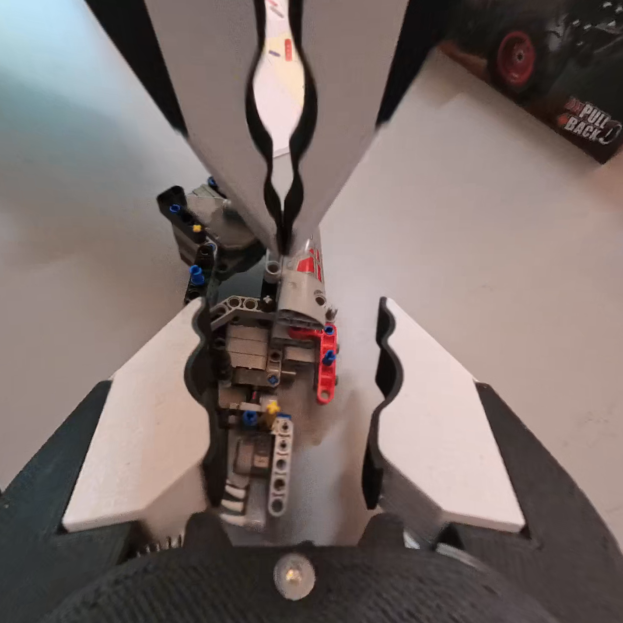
the surface at <253, 197>–the surface at <463, 53> distance - 296 mm
the surface at <339, 89> distance from the surface at <178, 33> - 42 mm
which farther the surface at <128, 324> or the surface at <178, 33> - the surface at <128, 324>
the surface at <463, 53> depth beyond the surface at <339, 89> - 214 mm
